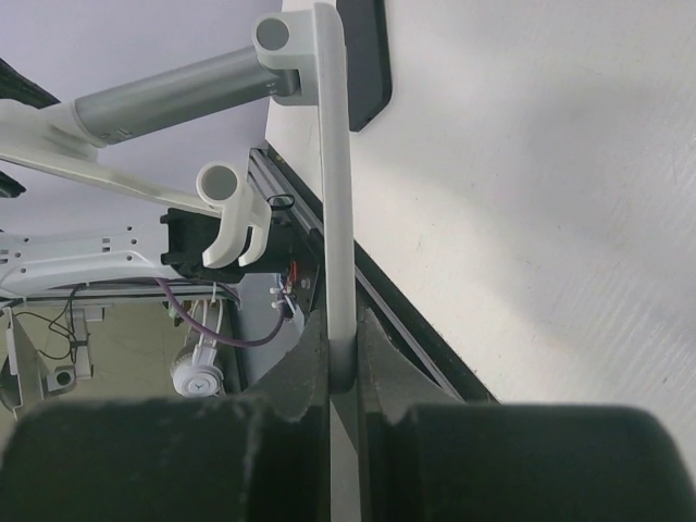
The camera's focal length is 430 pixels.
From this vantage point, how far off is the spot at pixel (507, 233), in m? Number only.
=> 0.235
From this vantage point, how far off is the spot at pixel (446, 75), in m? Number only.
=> 0.281
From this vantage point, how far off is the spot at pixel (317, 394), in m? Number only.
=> 0.078
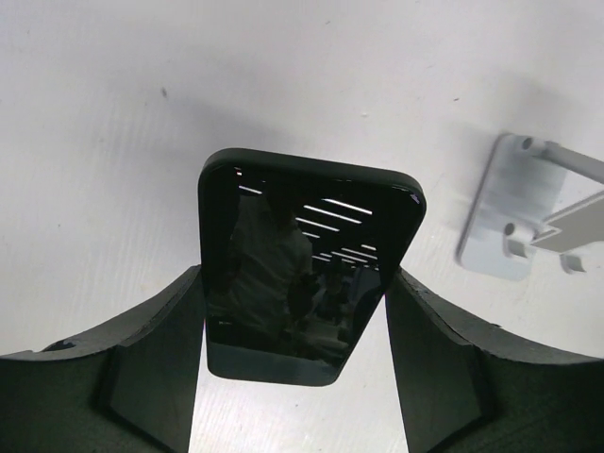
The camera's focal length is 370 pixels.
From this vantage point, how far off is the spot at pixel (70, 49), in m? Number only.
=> 0.222
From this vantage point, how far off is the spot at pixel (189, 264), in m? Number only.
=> 0.263
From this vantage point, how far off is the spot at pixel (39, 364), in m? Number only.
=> 0.048
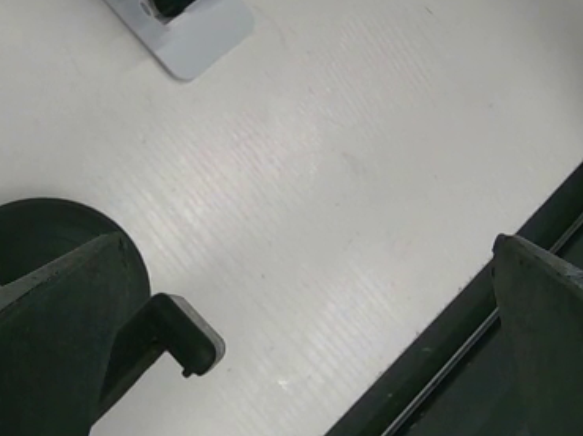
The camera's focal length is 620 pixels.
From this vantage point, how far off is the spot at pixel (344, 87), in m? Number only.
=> 0.412
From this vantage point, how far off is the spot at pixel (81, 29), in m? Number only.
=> 0.359
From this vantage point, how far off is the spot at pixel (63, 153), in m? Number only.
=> 0.352
